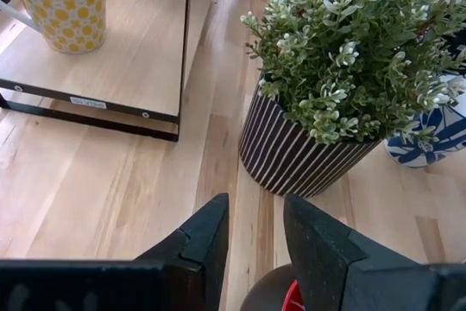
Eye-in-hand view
gripper-closest of the potted plant and the yellow-dotted mug: the potted plant
